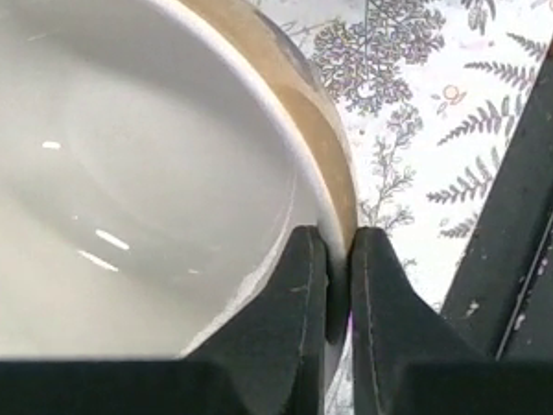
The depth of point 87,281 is 8.1 inches.
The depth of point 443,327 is 3.6 inches.
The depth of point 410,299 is 4.1 inches.
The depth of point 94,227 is 8.2 inches.
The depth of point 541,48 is 15.8 inches.
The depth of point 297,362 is 3.3 inches.
